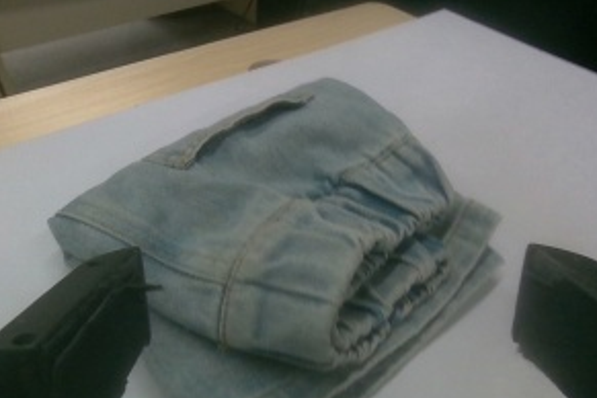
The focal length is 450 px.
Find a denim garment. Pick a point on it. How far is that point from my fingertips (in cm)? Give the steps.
Where the fingertips would meet: pixel (325, 269), depth ≈ 11.4 cm
Denim garment: pixel (304, 187), depth ≈ 22.3 cm
Ahead = object depth - fingertip depth = 22.3 - 11.4 = 10.9 cm
Right of the fingertips ≈ -0.1 cm
Down from the fingertips ≈ -3.4 cm
Total distance = √(ahead² + right² + down²) = √(10.9² + (-0.1)² + (-3.4)²) = 11.4 cm
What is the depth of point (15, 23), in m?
1.195
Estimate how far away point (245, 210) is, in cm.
19.5
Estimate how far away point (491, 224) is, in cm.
22.5
